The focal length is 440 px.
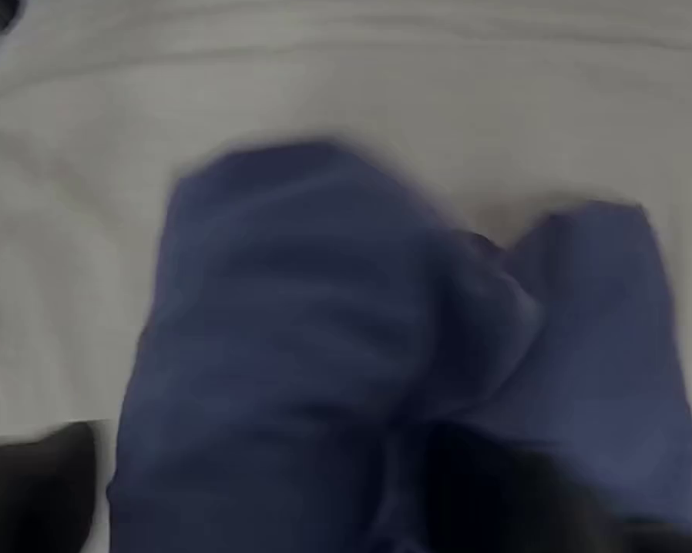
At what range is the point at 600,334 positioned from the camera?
15.6 centimetres

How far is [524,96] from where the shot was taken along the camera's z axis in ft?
0.615

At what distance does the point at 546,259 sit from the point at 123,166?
0.675ft

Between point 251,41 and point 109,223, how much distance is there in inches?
4.98

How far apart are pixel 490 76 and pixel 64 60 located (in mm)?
275

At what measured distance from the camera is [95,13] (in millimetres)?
243

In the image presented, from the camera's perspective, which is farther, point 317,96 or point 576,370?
point 317,96

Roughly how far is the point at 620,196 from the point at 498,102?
7.1 centimetres

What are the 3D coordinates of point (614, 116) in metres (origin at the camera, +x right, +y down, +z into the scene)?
(0.133, -0.071, 0.180)

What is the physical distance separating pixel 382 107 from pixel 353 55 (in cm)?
3.6

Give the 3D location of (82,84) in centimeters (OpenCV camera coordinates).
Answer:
(-16.5, -12.2, 22.5)

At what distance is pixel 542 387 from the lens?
154 mm

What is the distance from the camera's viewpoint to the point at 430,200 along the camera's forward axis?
182 millimetres

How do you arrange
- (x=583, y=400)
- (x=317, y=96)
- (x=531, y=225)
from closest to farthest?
(x=583, y=400), (x=531, y=225), (x=317, y=96)

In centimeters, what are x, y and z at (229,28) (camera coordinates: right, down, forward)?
(-6.3, -14.3, 21.9)

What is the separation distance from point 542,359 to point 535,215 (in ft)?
0.199

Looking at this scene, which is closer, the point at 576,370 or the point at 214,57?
the point at 576,370

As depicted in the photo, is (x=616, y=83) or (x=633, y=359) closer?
(x=633, y=359)

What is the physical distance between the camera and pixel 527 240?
0.567ft

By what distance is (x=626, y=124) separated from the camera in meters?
0.179

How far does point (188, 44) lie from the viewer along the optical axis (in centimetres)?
22.0

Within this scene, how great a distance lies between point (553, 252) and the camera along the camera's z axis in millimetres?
167

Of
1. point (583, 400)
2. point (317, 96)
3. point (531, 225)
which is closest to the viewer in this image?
point (583, 400)
